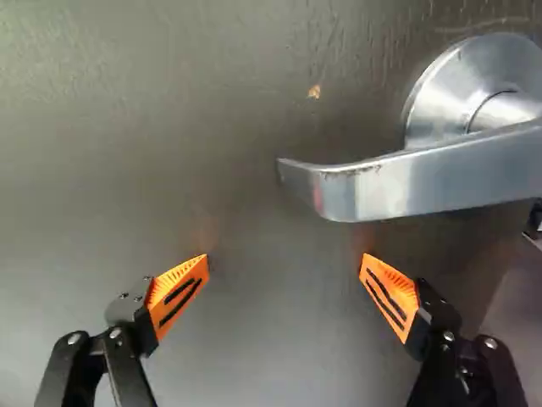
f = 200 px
the point at 304,275 compared to the point at 478,351, nearer - The point at 478,351
foreground pick, the point at 259,275 vs the point at 151,298 - The point at 151,298
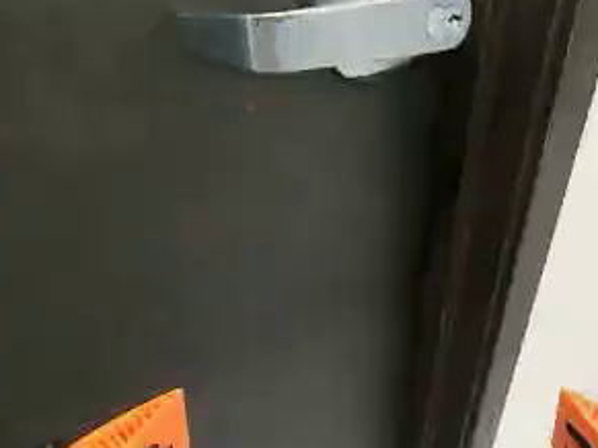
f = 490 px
the point at 48,292 compared to the silver metal lever handle @ 342,33, nearer - The silver metal lever handle @ 342,33
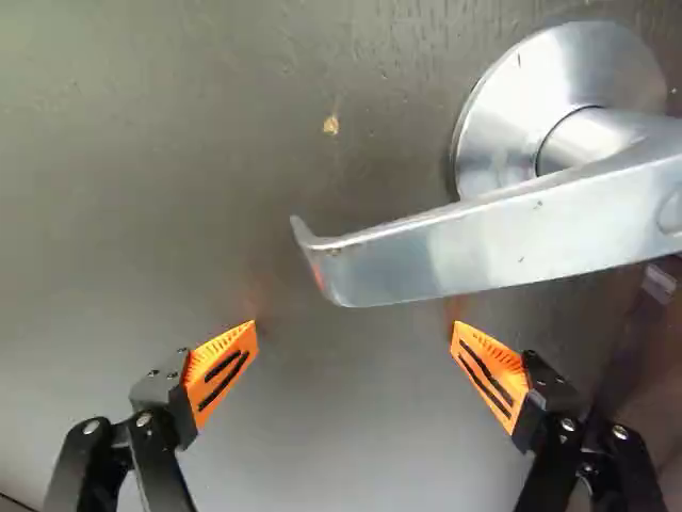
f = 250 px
the point at 124,349 compared to the point at 287,453, nearer - The point at 124,349
